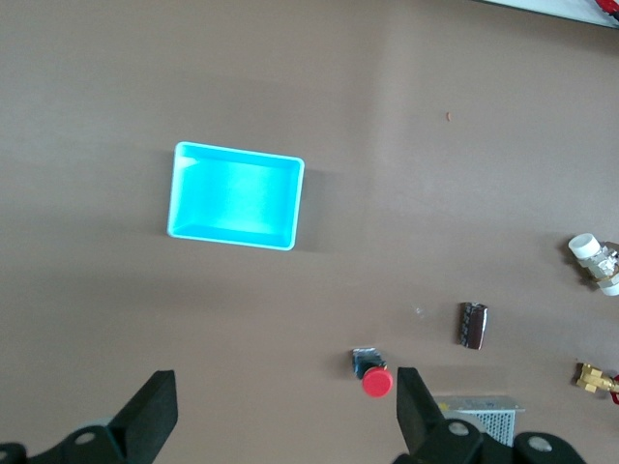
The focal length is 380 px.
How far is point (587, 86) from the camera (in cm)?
53.0
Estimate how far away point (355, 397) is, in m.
0.543
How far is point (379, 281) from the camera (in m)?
0.529
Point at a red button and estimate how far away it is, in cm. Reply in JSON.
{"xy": [377, 382], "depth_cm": 46.2}
